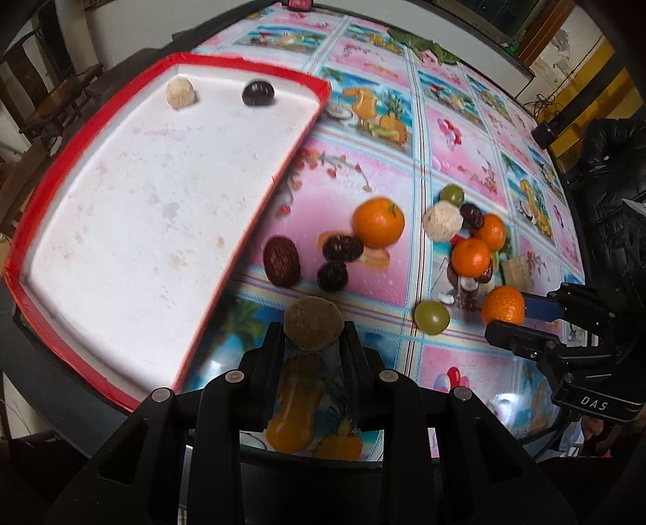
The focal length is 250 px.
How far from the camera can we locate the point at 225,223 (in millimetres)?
160

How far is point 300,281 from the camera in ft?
0.527

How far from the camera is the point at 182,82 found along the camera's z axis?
16.7 centimetres

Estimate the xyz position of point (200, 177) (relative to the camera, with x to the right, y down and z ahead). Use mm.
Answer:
(-83, -65, 166)

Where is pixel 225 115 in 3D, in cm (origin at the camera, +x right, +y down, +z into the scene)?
(-7.9, -13.8, 18.9)

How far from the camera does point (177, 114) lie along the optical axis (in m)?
0.182

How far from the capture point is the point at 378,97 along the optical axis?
9.61 inches

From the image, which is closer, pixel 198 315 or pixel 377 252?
pixel 198 315

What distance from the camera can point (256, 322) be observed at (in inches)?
5.82

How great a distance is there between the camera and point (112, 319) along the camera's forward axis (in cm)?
12.5

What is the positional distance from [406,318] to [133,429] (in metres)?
0.170

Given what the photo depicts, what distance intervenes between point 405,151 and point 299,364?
217mm

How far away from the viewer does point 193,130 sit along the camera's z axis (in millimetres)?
179

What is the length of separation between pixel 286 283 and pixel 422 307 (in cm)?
9.4

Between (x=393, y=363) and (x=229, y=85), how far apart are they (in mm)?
302

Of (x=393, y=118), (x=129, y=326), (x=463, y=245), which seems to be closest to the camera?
(x=129, y=326)

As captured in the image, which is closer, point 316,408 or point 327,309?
point 327,309

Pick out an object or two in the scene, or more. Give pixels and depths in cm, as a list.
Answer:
- dark round fruit (258,93): 18.3 cm
- red-rimmed white tray (120,225): 14.4 cm
- round brown fruit (314,328): 10.9 cm
